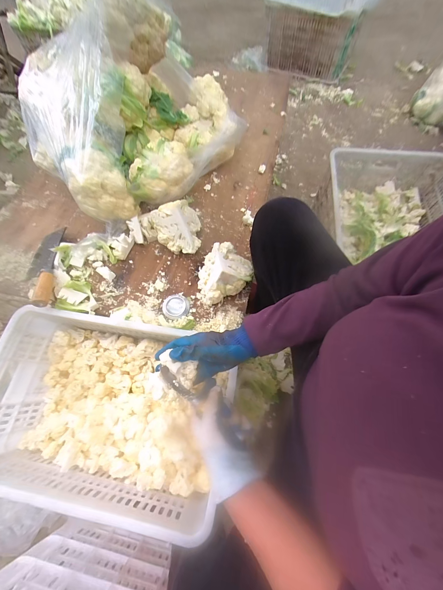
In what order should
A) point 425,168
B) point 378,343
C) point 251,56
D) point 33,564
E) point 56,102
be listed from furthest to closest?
point 251,56 → point 425,168 → point 56,102 → point 33,564 → point 378,343

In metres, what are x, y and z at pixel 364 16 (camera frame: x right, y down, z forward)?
(0.677, -1.320, 1.112)

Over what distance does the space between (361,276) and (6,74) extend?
7.865ft

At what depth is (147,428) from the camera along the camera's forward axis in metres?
0.54

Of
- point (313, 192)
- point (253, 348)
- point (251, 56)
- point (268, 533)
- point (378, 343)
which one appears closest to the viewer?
point (378, 343)

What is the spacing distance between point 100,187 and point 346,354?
1.979ft

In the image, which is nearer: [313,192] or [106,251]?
[106,251]

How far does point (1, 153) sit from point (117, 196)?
4.247ft

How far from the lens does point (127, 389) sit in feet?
1.95

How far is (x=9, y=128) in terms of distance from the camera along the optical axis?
1354mm

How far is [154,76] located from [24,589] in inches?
49.96

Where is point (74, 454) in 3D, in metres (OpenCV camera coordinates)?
(-0.335, 0.365, 0.536)

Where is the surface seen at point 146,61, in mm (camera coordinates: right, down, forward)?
(-192, -599, 602)

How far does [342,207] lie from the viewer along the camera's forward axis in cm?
90.4

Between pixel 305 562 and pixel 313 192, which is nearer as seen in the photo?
pixel 305 562

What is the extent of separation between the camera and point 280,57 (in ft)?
4.24

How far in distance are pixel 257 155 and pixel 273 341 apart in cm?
64.9

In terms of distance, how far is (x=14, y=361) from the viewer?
552 mm

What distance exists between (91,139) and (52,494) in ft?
2.36

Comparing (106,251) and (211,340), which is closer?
(211,340)

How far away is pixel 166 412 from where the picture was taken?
516 mm

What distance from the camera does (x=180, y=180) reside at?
61.9 centimetres

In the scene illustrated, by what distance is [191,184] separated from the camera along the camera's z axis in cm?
67.0
